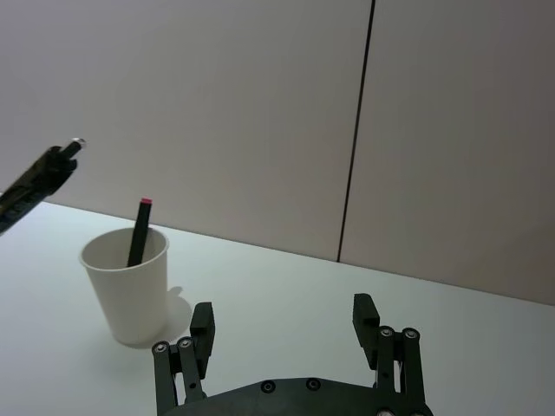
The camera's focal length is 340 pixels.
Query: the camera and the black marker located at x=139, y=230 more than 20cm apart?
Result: yes
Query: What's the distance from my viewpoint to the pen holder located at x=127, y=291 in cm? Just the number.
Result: 35.0
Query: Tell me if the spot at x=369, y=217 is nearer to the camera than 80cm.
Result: yes
